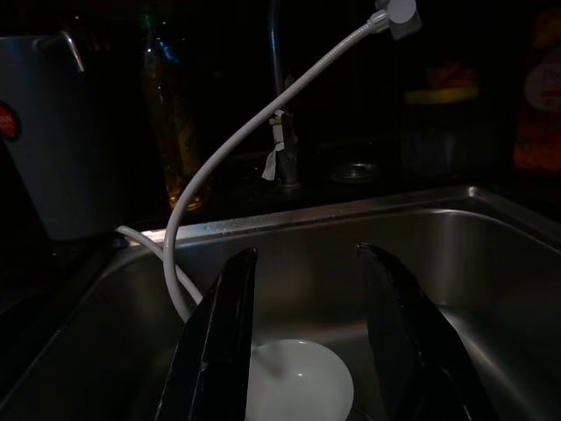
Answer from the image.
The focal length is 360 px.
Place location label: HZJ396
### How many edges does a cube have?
Twelve

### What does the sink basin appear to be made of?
Stainless steel

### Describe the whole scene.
A dimly lit kitchen sink is seen from above a gripper, whose two dark fingers reach in from the bottom. A white dish sits in the basin and a pale flexible hose arcs across the view. Behind the sink are a faucet, a grey container, a bottle and some items that are hard to make out in the dark.

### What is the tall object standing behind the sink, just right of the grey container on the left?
It is a bottle with a green cap and yellowish contents.

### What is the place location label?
HZJ396

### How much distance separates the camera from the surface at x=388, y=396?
approximately 7.6 cm

